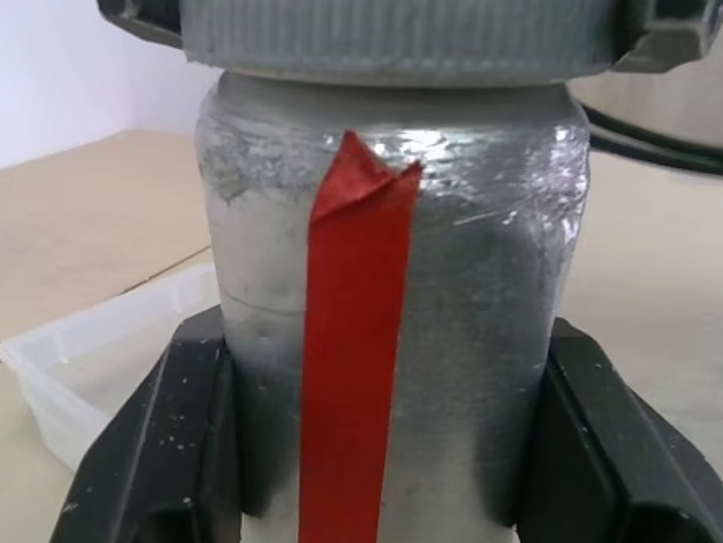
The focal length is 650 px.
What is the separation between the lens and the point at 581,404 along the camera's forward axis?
0.071 metres

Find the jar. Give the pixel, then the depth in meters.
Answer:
[395, 367], 0.065 meters

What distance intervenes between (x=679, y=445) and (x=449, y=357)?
0.082 feet

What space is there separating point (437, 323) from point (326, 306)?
11 mm

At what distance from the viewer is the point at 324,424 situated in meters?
0.066

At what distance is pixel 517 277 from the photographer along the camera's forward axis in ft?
0.215

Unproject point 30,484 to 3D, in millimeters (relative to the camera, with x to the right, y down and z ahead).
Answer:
(-120, 78, 221)

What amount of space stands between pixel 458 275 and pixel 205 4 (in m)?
0.036

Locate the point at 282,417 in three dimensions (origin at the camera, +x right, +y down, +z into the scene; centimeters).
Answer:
(-0.9, 1.7, 7.3)

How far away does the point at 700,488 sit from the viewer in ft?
0.209

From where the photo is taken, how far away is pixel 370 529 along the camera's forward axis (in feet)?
0.237

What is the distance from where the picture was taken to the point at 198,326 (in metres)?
0.082

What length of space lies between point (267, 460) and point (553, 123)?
49 millimetres

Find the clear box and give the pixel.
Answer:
(98, 367)

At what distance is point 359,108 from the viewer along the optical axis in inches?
2.39

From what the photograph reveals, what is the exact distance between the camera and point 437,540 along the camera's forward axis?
78mm
